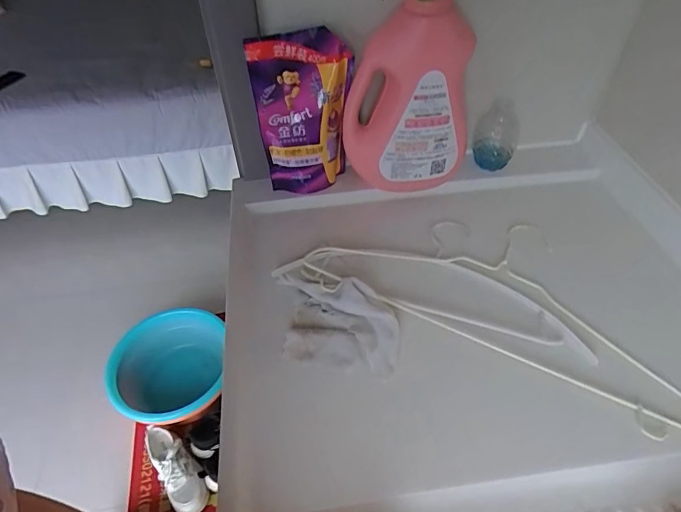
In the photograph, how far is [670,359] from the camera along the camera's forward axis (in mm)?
557

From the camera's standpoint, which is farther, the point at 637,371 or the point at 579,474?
the point at 637,371

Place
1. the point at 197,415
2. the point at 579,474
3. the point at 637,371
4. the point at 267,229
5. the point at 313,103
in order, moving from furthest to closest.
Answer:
the point at 197,415, the point at 267,229, the point at 313,103, the point at 637,371, the point at 579,474

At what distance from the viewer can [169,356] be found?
150.4 centimetres

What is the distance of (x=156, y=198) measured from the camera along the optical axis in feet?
5.87

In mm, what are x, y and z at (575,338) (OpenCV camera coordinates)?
(260, 92, 498)

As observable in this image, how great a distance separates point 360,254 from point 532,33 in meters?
0.37

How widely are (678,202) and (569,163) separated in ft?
0.62

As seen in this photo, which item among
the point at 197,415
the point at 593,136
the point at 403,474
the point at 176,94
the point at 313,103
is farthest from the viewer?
the point at 176,94

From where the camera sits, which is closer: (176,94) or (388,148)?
(388,148)

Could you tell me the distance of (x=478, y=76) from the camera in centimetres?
62.6

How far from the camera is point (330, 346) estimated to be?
49.6 cm

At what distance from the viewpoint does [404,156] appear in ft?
2.04

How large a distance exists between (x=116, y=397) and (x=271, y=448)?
3.406 ft

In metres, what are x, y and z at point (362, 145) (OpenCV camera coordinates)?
(0.031, -0.159, 0.649)

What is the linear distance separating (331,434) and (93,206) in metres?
1.63

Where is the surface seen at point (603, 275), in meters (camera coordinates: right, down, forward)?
(0.353, 0.026, 0.603)

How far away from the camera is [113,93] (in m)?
1.53

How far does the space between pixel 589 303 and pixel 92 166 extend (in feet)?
5.33

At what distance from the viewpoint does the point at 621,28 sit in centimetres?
61.6

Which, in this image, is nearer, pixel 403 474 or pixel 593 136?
pixel 403 474

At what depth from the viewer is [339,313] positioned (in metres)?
0.52
